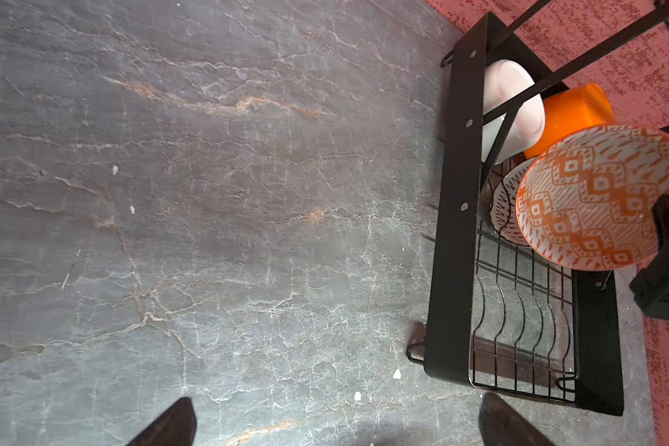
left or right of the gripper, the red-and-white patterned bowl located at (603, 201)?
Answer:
right
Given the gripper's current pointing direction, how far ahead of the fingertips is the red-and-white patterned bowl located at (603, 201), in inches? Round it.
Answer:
approx. 8 inches
